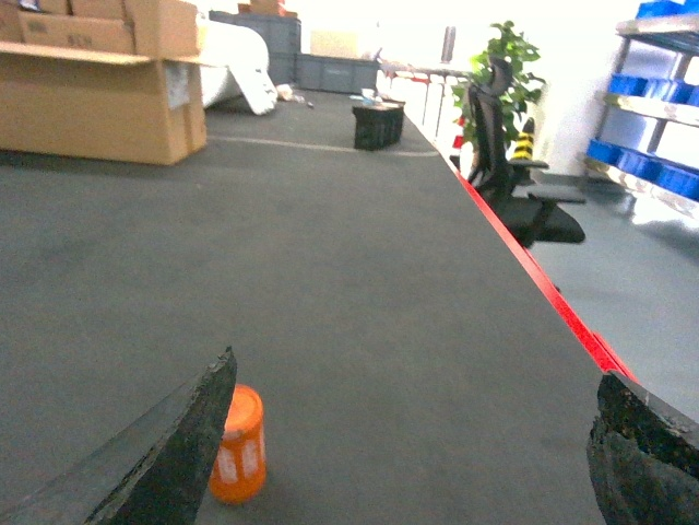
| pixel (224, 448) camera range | 299 mm |
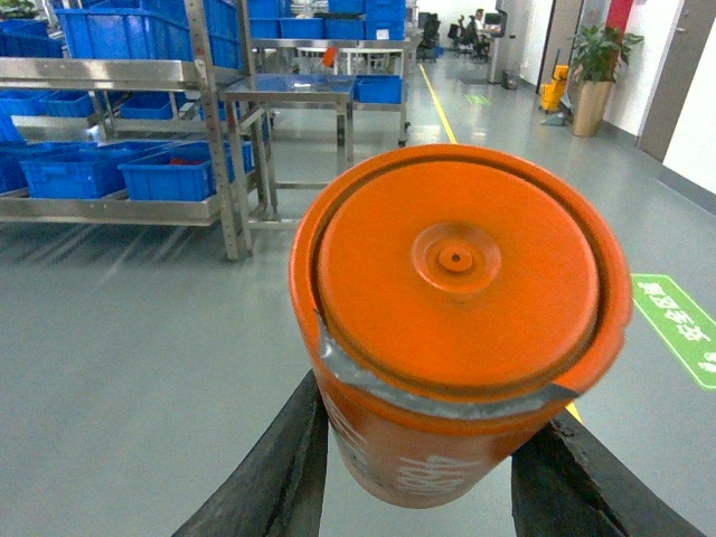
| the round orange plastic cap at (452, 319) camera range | 63 mm |
